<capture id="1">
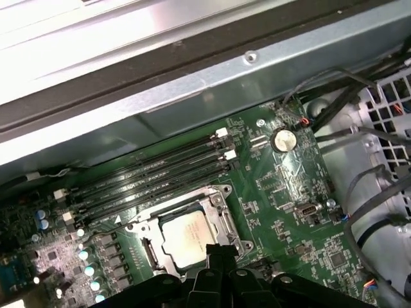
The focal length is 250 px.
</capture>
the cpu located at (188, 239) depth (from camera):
22.4 cm
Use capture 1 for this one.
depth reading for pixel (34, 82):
25.5 cm
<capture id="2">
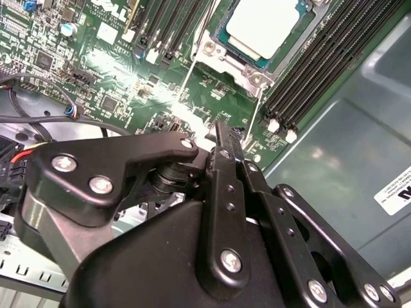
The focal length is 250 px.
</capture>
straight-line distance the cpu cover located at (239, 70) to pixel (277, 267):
16.2 cm
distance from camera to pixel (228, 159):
11.9 cm
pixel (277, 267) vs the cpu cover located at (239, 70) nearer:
pixel (277, 267)
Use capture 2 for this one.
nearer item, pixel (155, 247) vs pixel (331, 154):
pixel (155, 247)
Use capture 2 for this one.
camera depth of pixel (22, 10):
18.4 cm
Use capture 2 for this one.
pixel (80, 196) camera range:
6.3 cm
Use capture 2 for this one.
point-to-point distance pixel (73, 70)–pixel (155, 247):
19.5 cm
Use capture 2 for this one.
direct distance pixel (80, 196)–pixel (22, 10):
19.5 cm
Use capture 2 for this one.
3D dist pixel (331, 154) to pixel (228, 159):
11.8 cm
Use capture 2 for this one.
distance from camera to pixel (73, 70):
20.7 cm
